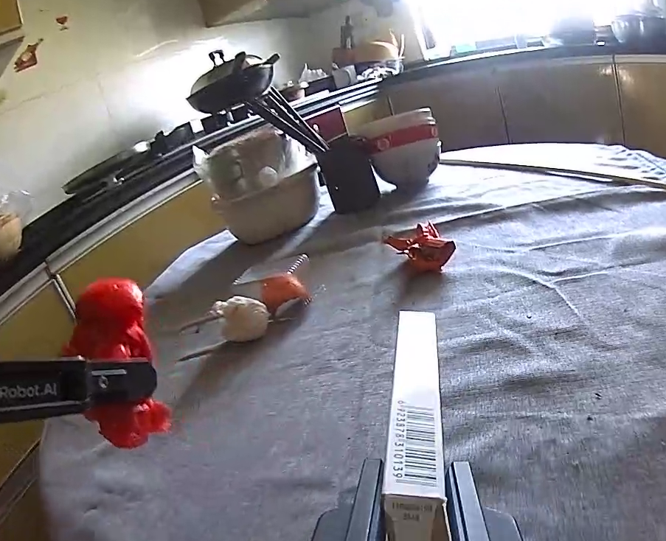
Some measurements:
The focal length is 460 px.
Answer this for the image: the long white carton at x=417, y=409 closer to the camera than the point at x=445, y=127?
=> Yep.
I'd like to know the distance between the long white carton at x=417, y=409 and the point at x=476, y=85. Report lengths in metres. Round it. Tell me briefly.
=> The distance of the long white carton at x=417, y=409 from the point at x=476, y=85 is about 1.7m.
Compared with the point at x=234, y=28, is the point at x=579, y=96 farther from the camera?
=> Nope.
